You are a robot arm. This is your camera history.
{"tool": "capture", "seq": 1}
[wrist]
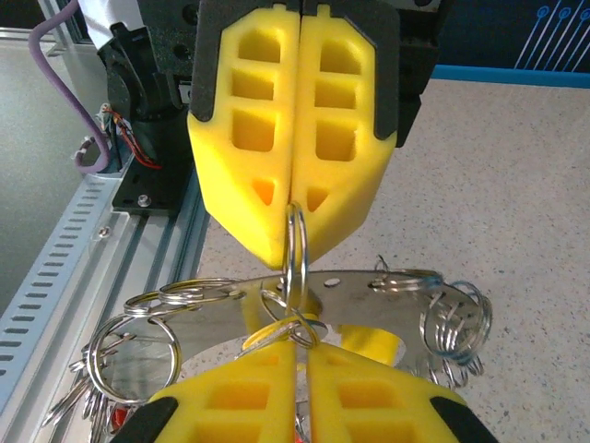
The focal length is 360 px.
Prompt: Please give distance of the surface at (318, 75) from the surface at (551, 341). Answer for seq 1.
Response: 13.3 in

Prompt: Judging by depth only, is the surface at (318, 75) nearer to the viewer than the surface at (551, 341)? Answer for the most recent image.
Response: yes

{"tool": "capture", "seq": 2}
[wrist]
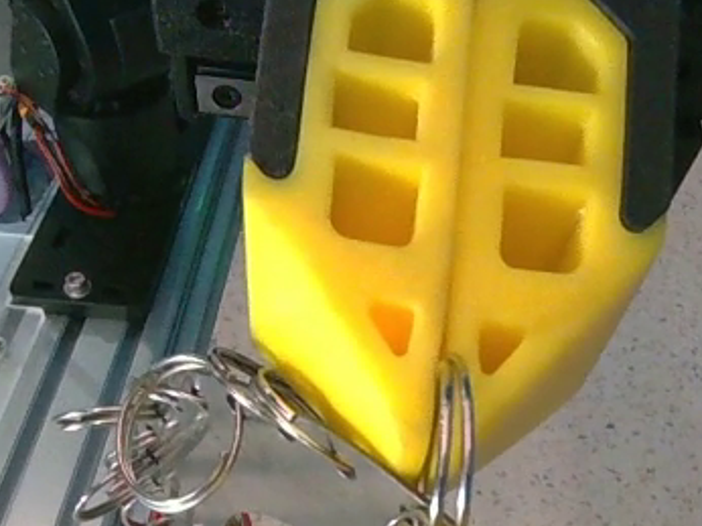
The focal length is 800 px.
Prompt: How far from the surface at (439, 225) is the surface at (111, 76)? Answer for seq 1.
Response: 14.2 in

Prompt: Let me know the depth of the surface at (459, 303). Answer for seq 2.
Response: 3.5 in

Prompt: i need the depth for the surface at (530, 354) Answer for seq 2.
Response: 3.5 in

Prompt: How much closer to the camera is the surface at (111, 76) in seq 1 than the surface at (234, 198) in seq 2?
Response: 5.3 in

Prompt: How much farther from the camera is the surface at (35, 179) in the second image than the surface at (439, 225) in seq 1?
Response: 3.3 in

